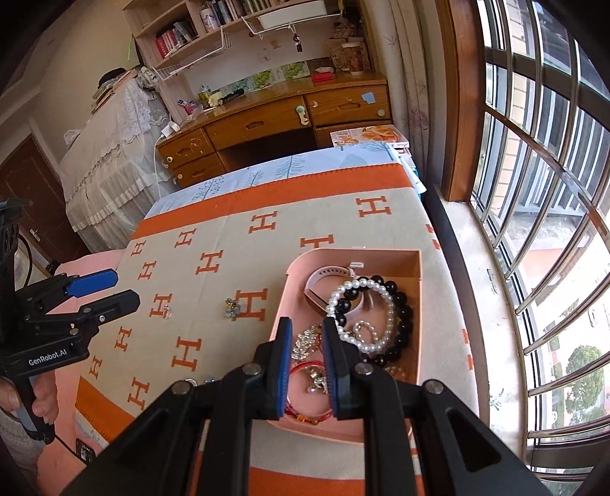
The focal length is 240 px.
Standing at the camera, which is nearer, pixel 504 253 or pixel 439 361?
pixel 439 361

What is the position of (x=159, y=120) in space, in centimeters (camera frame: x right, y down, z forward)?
(-89.0, -86.4, 100.7)

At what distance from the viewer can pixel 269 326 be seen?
258mm

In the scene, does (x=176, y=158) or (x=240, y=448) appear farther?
(x=176, y=158)

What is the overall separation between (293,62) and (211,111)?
22.26 inches

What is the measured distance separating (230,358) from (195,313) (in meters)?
0.09

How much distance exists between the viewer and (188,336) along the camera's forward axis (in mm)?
276

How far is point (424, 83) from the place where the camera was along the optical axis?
58.5 centimetres

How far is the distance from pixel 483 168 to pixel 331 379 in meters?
0.88

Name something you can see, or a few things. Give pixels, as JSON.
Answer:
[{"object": "pink box", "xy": [414, 267]}, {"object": "black bead bracelet", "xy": [400, 305]}, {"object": "pearl bracelet", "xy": [376, 317]}, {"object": "small ring", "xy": [167, 314]}, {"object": "barred window", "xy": [534, 191]}, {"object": "pink watch band", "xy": [328, 279]}]

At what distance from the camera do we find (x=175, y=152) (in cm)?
100.1

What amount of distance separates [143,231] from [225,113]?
0.69 meters

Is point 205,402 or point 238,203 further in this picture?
point 238,203

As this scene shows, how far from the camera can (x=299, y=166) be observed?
0.46m

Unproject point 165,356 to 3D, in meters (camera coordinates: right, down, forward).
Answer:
(-0.196, 0.131, 0.264)

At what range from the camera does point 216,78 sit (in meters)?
1.07

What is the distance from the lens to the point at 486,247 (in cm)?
60.5

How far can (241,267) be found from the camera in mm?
325
